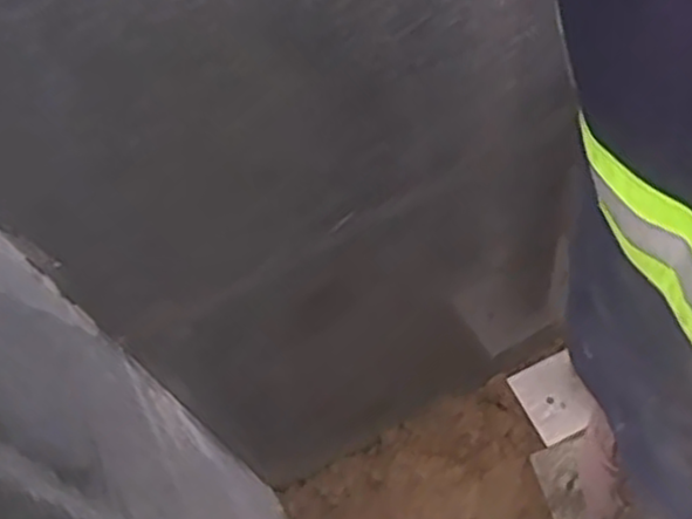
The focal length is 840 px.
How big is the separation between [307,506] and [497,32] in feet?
2.74

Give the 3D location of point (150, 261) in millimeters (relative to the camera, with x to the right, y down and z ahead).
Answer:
(-174, 5, 820)

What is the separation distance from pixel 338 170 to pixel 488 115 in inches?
7.07

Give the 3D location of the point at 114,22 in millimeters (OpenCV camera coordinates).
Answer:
(-149, -156, 618)

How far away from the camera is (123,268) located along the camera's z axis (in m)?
0.81

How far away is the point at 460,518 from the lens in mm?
1303

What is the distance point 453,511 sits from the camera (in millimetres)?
1312

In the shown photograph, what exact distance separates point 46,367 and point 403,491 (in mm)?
803

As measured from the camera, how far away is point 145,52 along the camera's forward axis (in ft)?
2.11

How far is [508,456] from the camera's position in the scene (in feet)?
4.35

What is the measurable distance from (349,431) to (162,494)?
2.152ft

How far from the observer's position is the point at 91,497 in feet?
1.85

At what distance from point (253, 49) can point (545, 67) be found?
0.34m

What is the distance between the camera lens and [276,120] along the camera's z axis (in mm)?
752

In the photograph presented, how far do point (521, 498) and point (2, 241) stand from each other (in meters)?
0.85

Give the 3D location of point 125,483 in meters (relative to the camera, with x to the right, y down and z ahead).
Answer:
(-0.160, 0.168, 0.653)

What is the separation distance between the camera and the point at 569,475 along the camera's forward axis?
4.205ft

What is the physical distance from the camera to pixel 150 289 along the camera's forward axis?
852 millimetres
